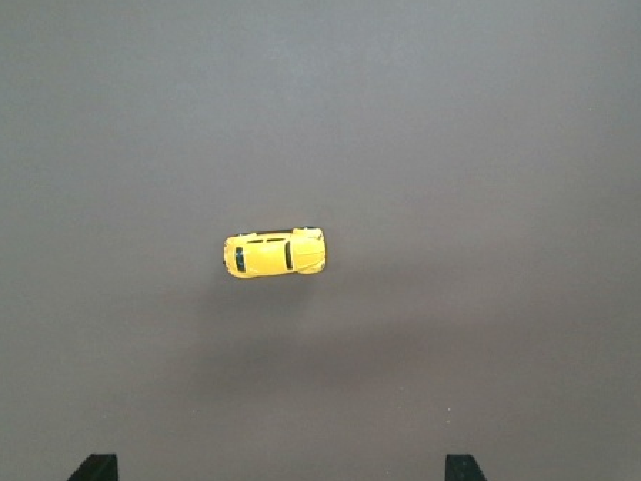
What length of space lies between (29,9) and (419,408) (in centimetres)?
58.5

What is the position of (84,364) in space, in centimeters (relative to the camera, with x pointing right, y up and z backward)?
(-26.4, -13.9, -61.3)

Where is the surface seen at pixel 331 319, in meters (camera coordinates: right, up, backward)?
(0.012, -0.086, -0.604)

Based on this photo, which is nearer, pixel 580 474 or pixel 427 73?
pixel 427 73

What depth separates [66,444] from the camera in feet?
2.065

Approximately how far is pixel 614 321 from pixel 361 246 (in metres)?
0.290

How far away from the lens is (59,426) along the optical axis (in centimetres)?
62.6

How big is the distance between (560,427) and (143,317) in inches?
19.11

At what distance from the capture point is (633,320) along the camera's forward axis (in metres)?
0.601

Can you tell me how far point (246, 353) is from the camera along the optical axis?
61.1cm

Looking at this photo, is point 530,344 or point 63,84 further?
point 530,344

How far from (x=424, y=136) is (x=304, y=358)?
0.272m

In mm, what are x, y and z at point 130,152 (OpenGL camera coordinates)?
(-197, 92, -574)

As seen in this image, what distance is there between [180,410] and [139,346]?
0.287 ft

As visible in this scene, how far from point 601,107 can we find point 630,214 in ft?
0.383

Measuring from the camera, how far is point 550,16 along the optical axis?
0.548m

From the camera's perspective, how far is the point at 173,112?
0.567 m

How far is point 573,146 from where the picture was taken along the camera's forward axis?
1.869 ft

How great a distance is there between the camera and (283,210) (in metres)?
0.584

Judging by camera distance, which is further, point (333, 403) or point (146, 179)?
point (333, 403)

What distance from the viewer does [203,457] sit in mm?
631
